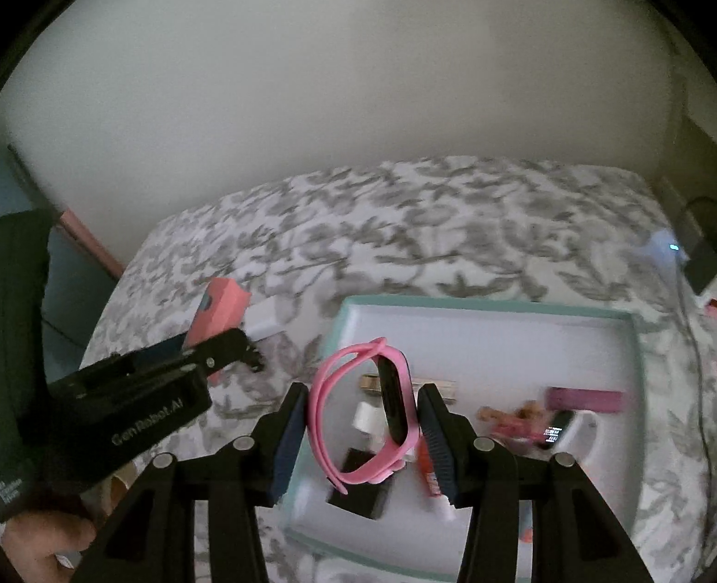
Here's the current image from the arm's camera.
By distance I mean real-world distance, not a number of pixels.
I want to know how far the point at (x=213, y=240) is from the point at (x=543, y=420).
around 58.7 centimeters
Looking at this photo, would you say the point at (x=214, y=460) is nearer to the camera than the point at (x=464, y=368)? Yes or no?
yes
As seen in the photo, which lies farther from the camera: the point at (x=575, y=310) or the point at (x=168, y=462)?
the point at (x=575, y=310)
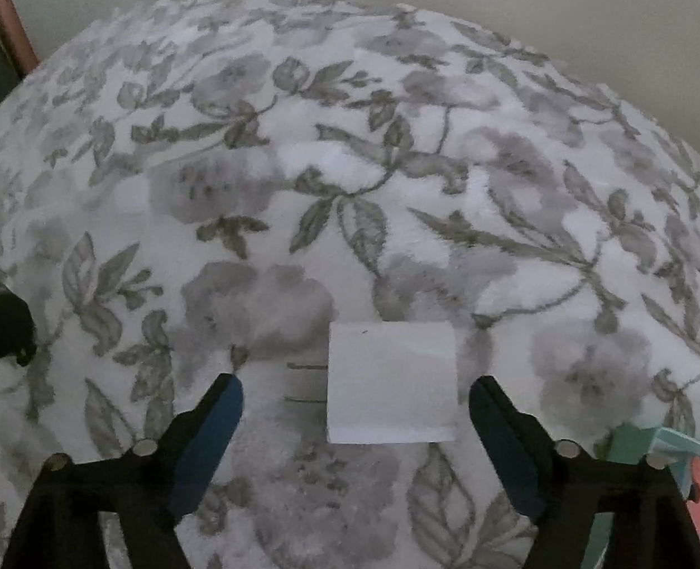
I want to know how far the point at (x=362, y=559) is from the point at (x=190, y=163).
around 19.9 centimeters
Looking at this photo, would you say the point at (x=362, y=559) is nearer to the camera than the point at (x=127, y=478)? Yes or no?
no
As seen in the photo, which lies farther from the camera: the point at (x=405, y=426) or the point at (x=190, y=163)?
the point at (x=190, y=163)
